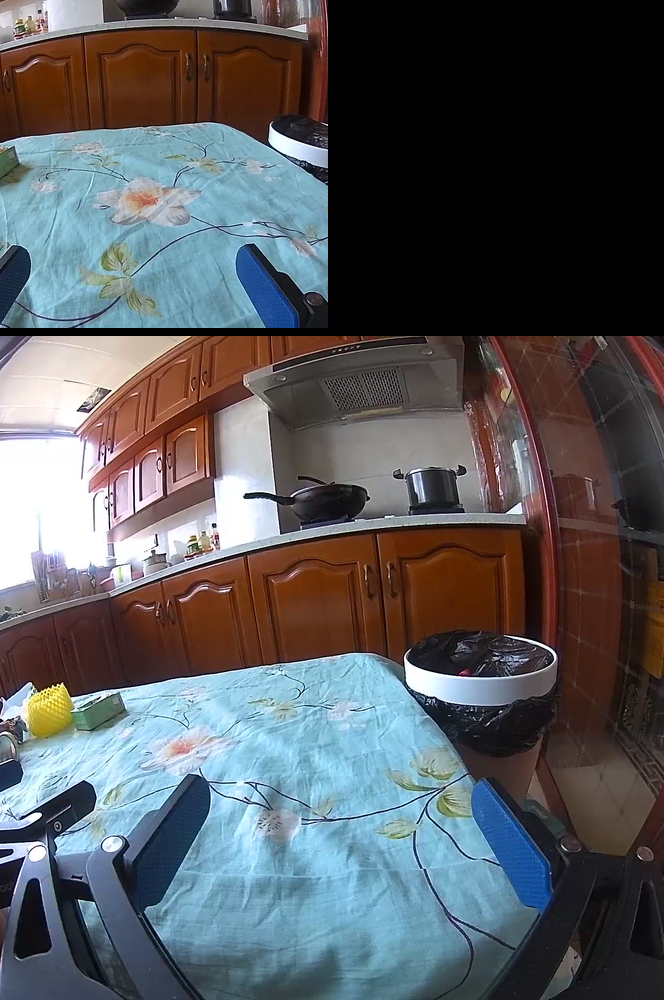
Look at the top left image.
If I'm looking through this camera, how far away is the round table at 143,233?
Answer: Looking through the camera, the round table at 143,233 is about 0.215 m away.
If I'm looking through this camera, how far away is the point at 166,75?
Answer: Looking through the camera, the point at 166,75 is about 0.963 m away.
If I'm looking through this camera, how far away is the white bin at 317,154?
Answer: Looking through the camera, the white bin at 317,154 is about 0.347 m away.
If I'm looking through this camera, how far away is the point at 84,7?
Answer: Looking through the camera, the point at 84,7 is about 1.111 m away.
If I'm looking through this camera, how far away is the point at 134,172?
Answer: Looking through the camera, the point at 134,172 is about 0.332 m away.
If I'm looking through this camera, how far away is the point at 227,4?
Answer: Looking through the camera, the point at 227,4 is about 1.011 m away.
